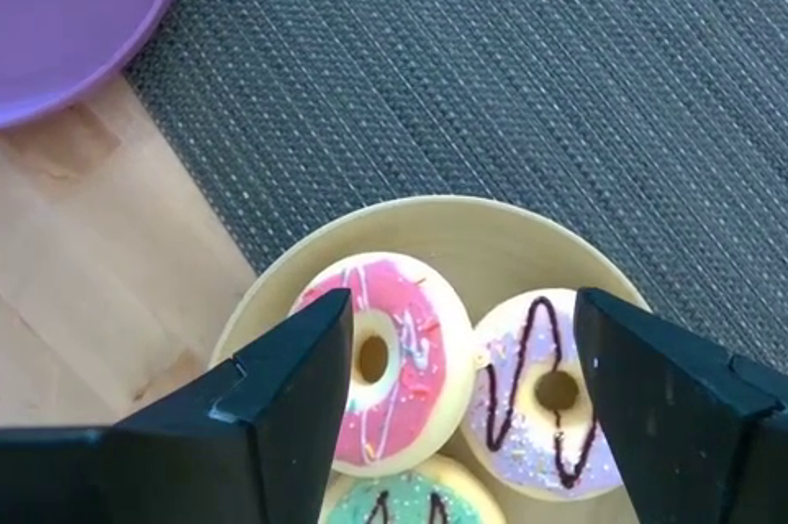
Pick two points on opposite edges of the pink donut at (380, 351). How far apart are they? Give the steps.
Real size ≈ 7.8 cm
Edges: (366, 254), (419, 462)
Size in the image = √((419 - 366)² + (462 - 254)²) = 215 px
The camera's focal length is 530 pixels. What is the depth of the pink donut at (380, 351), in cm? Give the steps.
Distance = focal length · real size / size in the image = 530 · 7.8 / 215 = 19.2 cm
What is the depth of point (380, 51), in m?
0.253
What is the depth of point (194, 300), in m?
0.241
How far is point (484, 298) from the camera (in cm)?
23.2
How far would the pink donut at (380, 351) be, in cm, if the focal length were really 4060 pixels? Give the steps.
Distance = focal length · real size / size in the image = 4060 · 7.8 / 215 = 147.3 cm
